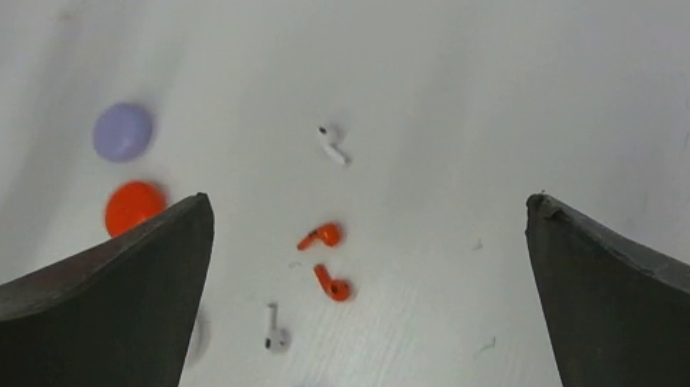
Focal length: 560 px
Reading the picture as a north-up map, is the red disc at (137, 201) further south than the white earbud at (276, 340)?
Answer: no
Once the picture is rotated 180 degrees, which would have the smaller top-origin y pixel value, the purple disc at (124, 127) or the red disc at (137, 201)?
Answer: the red disc
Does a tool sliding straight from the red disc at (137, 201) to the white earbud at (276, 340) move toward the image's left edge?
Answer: no
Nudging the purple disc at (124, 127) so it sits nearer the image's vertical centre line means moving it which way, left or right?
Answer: right
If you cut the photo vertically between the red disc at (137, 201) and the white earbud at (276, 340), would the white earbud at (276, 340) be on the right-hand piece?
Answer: yes
